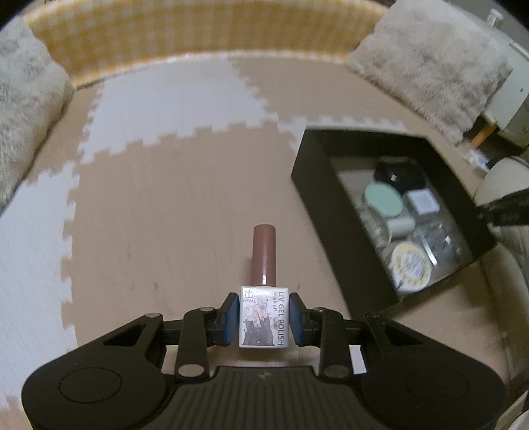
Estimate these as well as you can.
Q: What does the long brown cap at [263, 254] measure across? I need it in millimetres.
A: 15 mm
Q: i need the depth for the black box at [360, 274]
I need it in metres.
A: 0.177 m
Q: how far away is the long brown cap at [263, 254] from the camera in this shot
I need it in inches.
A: 6.2 in
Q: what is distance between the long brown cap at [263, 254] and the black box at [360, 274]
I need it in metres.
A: 0.079 m
